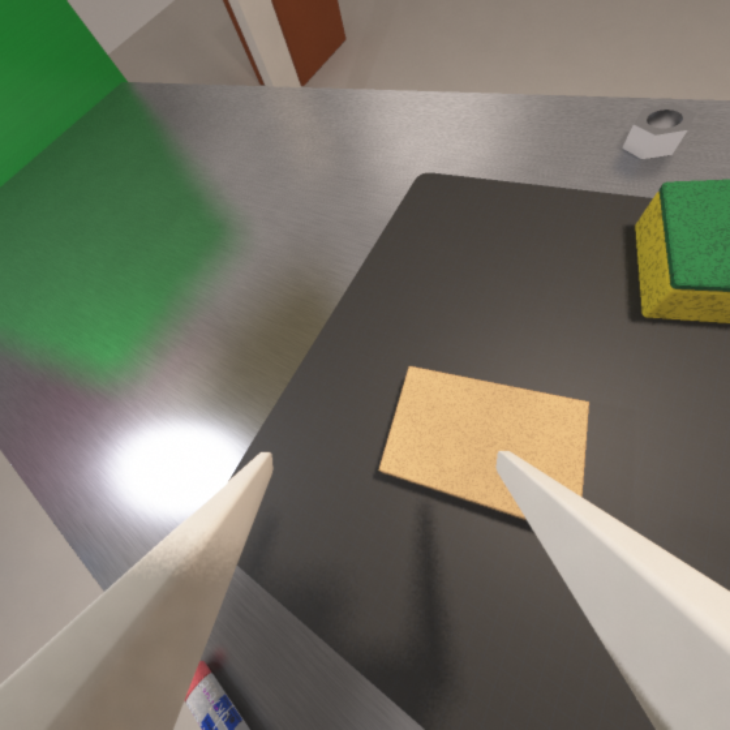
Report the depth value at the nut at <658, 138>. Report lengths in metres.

approximately 0.260 metres

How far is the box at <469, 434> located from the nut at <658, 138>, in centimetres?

approximately 30.3 centimetres

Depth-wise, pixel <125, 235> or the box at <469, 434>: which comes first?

the box at <469, 434>

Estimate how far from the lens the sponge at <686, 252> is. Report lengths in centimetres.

approximately 19.3 centimetres

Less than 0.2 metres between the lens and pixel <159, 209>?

no

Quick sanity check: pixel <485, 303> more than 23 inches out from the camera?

no

